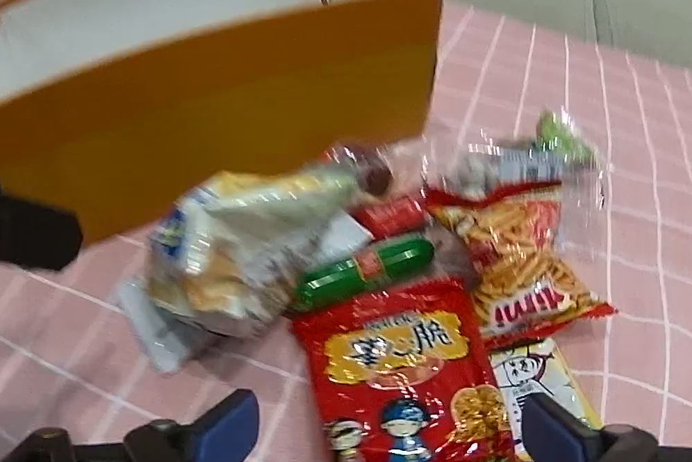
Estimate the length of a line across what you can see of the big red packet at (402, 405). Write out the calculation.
Actual size ≈ 7.4 cm
Opposite edges: (321, 422), (495, 387)
Apparent size = sqrt((495 - 321)^2 + (422 - 387)^2) = 177 px
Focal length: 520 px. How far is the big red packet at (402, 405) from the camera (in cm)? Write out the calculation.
Distance = focal length * actual size / apparent size = 520 * 7.4 / 177 = 21.7 cm
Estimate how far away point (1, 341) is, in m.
0.239
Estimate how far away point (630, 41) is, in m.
0.562
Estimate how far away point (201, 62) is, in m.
0.242
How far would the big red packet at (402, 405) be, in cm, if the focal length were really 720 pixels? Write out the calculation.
Distance = focal length * actual size / apparent size = 720 * 7.4 / 177 = 30.1 cm
